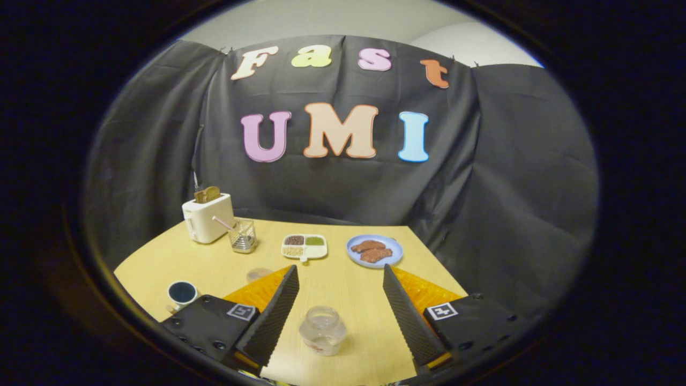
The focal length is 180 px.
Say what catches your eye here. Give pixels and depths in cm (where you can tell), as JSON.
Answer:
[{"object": "wooden table", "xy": [343, 279], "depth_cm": 41.6}, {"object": "clear bottle", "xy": [322, 330]}, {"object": "dark cup", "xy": [182, 292]}]

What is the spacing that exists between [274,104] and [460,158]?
3.405ft

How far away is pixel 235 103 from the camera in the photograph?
2.435 ft

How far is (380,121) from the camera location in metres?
0.751

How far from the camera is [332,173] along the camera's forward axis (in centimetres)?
83.9

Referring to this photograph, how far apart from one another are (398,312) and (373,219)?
0.797 metres

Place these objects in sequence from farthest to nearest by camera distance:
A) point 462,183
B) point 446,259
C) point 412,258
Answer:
point 446,259 > point 462,183 > point 412,258

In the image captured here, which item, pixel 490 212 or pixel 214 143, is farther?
pixel 214 143

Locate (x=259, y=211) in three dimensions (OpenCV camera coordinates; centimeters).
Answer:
(-50.2, 7.8, 92.5)

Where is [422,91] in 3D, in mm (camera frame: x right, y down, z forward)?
(394, -646, 683)

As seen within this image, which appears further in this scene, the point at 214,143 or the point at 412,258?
the point at 214,143

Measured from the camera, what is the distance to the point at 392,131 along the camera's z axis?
76.3 centimetres

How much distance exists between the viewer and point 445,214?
0.844 m

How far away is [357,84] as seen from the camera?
0.692 meters

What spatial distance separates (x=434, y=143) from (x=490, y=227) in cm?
56.8

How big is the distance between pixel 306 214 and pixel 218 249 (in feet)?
1.675

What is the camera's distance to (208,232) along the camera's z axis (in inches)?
18.89

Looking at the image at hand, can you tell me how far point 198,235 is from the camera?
453mm
